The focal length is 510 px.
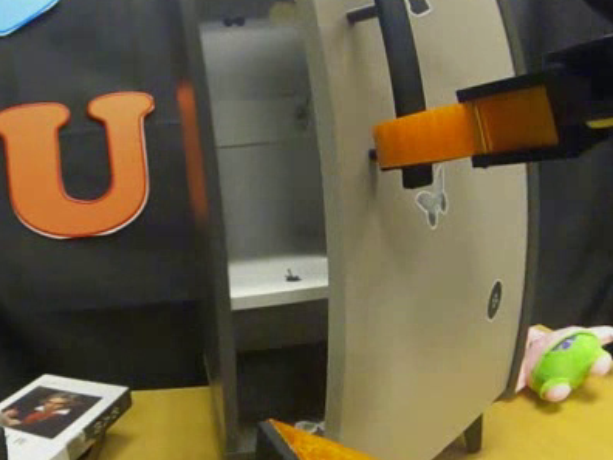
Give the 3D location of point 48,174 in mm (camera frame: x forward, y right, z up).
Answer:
(803, -463, 117)

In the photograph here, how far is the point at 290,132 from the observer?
0.733 meters

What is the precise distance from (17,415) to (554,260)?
4.212ft

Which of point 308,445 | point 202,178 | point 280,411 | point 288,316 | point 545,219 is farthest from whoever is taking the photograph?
point 545,219

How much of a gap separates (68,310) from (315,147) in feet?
1.847

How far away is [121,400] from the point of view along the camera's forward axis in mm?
649

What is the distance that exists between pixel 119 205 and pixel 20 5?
1.663ft

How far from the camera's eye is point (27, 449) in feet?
1.559

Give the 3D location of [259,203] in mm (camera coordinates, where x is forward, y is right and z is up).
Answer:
(732, -69, 44)

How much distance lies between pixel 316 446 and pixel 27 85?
2.981 ft

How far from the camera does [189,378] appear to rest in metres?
0.933

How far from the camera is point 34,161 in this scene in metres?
0.793

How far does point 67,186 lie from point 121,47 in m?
0.324

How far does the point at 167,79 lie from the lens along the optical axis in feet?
2.836

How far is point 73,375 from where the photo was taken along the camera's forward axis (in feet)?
2.818

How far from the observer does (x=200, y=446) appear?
0.706 metres

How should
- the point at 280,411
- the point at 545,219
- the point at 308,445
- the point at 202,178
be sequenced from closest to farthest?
the point at 308,445 < the point at 202,178 < the point at 280,411 < the point at 545,219

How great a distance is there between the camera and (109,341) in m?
0.874

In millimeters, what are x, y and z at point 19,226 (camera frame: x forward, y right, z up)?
(795, -521, 4)

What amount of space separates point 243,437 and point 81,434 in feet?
0.700

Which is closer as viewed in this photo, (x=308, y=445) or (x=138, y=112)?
(x=308, y=445)

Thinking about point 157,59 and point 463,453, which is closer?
point 463,453

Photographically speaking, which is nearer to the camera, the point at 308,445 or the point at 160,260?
the point at 308,445
